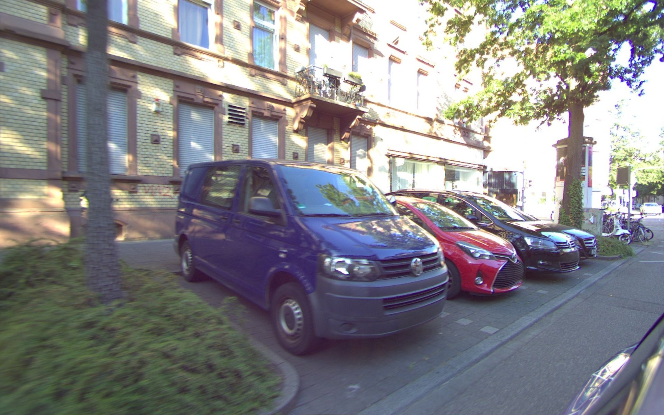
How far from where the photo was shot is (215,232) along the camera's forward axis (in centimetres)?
466

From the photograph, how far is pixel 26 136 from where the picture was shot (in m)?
7.38

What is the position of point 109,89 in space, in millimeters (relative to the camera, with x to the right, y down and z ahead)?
(-1634, -823, 2578)

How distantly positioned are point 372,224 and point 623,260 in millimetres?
9027

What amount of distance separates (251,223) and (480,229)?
12.8 feet

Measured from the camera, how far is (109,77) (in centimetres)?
259

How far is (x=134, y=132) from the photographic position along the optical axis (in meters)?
8.87

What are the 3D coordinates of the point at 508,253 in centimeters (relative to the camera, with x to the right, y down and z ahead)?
(273, 73, 519)

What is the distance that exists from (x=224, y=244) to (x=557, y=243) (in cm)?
599

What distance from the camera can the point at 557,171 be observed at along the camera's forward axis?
15.5m

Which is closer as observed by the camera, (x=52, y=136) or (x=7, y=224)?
(x=7, y=224)

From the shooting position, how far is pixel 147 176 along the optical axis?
357 inches

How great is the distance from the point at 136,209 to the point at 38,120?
2.72 m

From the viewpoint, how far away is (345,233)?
3137 millimetres

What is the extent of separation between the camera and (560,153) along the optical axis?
15.3m

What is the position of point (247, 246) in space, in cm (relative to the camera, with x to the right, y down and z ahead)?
(-92, 47, 394)

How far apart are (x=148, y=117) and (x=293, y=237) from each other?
7.69 metres

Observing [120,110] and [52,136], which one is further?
[120,110]

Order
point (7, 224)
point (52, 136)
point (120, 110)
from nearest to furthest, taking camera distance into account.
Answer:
point (7, 224)
point (52, 136)
point (120, 110)

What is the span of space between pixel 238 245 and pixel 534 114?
14282 mm

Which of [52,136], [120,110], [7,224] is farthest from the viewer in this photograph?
[120,110]

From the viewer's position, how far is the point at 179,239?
19.3ft
